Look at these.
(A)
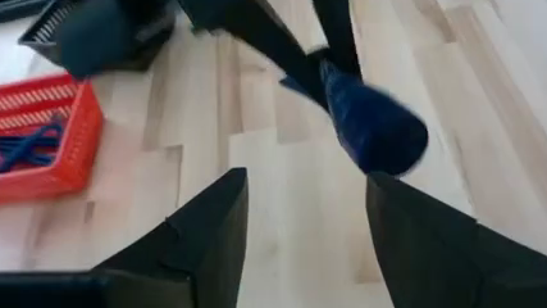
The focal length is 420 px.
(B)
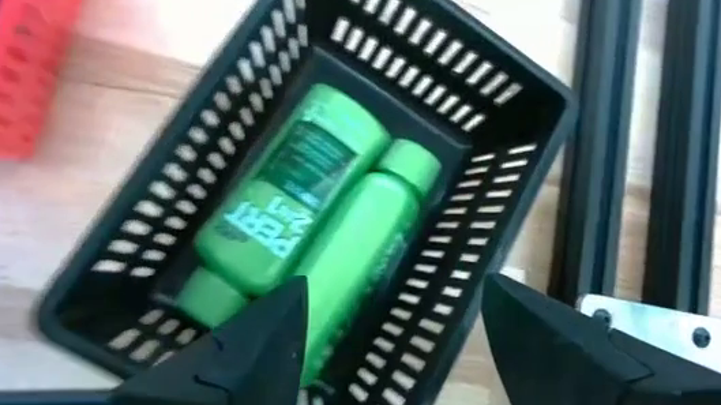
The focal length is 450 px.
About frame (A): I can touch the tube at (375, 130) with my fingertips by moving 26 millimetres right, 2 millimetres up and 35 millimetres forward.
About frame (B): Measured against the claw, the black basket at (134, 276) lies left.
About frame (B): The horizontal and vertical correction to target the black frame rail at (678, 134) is 145 millimetres right and 21 millimetres up.
